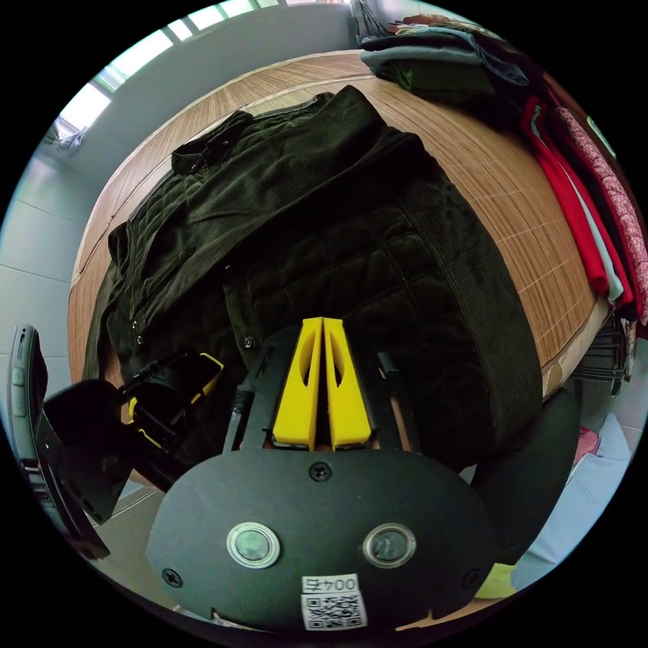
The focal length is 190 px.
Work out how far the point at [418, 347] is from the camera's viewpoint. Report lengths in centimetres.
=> 17.0 centimetres
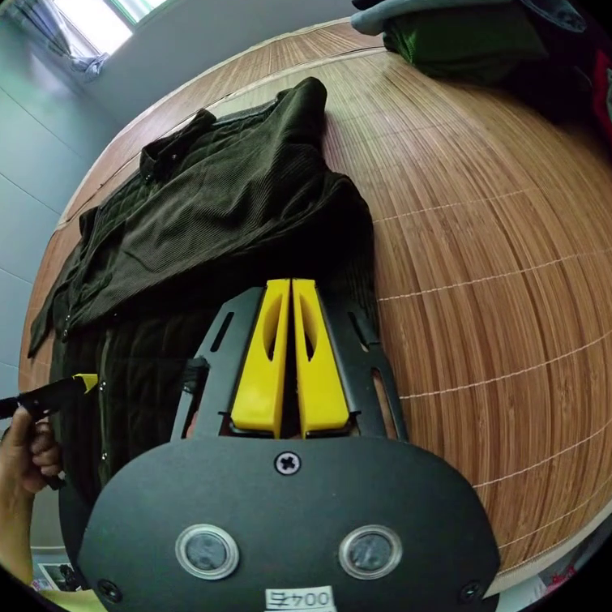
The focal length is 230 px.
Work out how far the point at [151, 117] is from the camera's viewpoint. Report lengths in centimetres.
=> 62.3 centimetres
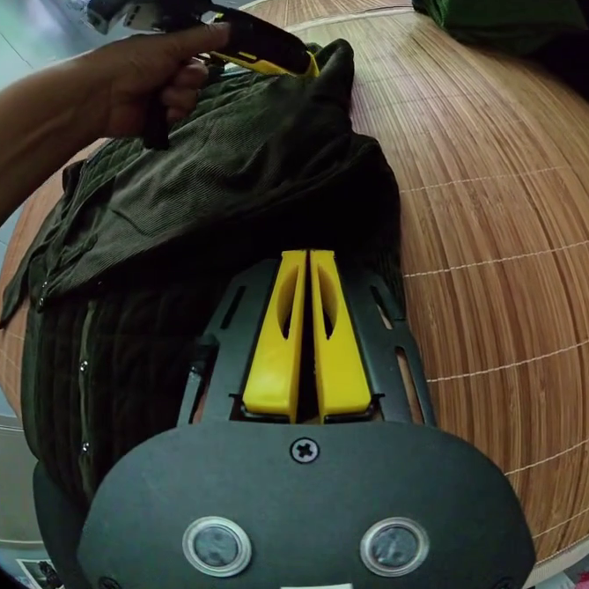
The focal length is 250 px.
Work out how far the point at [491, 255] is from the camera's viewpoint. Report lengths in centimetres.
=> 13.1 centimetres
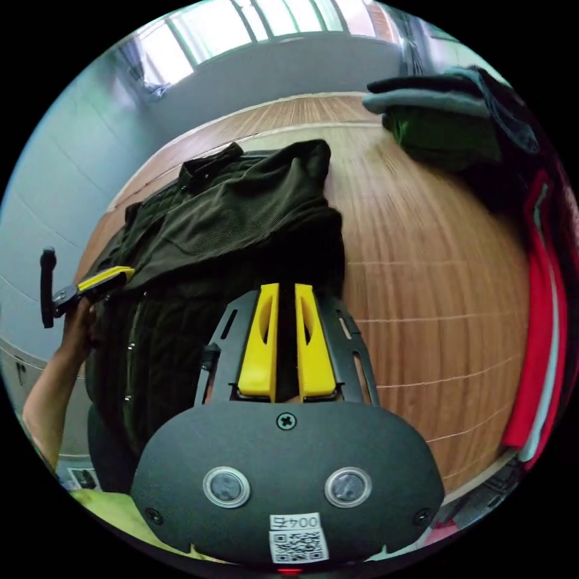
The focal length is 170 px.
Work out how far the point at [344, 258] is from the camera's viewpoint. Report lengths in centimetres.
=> 18.7 centimetres
